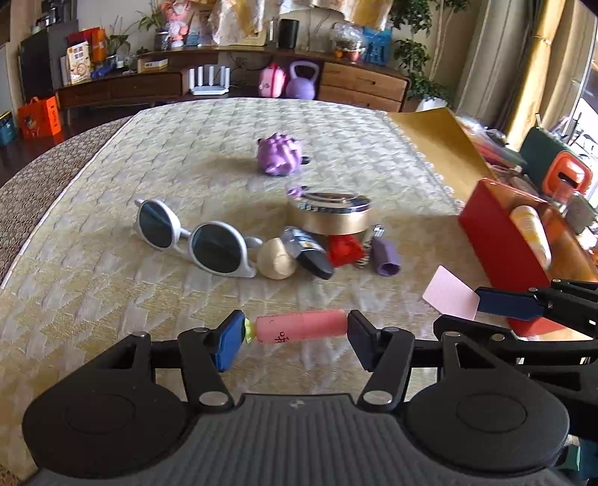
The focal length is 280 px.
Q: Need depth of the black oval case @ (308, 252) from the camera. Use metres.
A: 0.21 meters, roughly.
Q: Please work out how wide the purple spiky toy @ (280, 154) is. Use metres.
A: My estimate is 0.05 meters.
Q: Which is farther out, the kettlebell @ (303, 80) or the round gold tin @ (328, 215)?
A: The farther one is the kettlebell.
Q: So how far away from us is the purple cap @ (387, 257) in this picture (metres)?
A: About 0.23 meters from the camera.
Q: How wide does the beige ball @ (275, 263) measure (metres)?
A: Approximately 0.03 meters.
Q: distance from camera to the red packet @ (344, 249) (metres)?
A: Roughly 0.23 meters from the viewpoint.
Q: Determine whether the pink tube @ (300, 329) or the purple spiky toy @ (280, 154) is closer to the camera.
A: The pink tube is in front.
